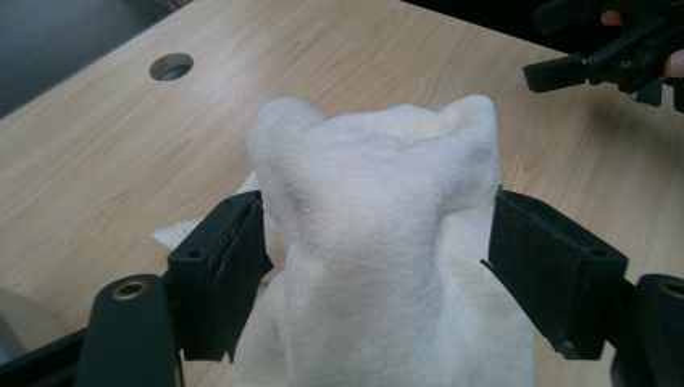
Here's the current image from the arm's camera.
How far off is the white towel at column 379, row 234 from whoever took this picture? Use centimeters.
16.8 cm

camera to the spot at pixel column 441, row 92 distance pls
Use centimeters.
35.0 cm

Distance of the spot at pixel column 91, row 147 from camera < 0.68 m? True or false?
true

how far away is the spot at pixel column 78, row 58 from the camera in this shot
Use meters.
1.392 m

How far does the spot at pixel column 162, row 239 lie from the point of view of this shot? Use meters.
0.273 m

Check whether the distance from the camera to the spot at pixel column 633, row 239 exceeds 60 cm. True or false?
false

